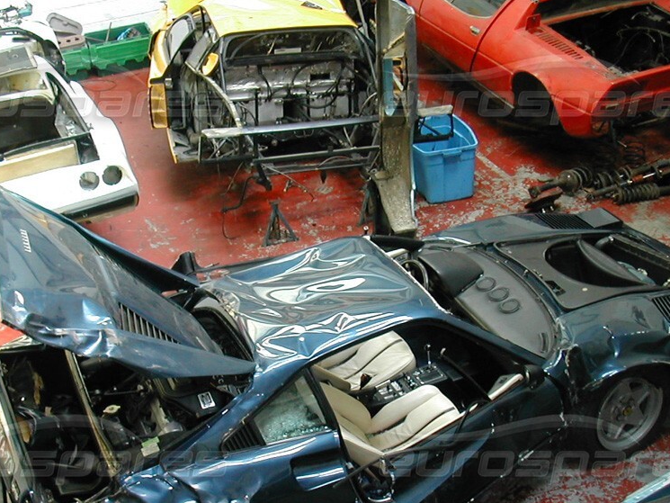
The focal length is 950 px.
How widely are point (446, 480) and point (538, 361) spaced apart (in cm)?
66

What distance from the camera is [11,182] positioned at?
602 centimetres

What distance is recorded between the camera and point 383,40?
21.3 feet

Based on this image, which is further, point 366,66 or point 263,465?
point 366,66

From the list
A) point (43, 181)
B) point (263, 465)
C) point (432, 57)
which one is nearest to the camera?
point (263, 465)

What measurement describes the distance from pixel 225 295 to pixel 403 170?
8.45 feet

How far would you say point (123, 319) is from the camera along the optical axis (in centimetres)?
357

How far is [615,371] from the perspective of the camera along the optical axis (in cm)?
429

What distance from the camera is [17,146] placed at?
6470 millimetres

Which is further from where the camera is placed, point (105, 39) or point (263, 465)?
point (105, 39)

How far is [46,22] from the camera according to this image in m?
8.13

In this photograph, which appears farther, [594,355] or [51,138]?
[51,138]

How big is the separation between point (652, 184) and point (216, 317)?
3808mm

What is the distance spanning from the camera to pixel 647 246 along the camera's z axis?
5212mm

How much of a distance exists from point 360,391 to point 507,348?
69cm

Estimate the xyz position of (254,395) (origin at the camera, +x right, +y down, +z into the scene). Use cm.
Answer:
(-31, 56, 370)

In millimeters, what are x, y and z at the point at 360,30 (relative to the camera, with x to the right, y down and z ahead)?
(182, -1609, 6960)

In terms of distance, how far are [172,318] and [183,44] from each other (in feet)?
12.3

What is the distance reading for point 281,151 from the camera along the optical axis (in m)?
6.97

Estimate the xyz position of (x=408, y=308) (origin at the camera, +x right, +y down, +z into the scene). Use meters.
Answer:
(0.31, 0.24, 3.96)

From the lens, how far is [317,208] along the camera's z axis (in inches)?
277

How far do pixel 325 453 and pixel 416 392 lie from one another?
0.57m

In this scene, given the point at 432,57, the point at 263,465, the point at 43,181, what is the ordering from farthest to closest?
the point at 432,57 → the point at 43,181 → the point at 263,465
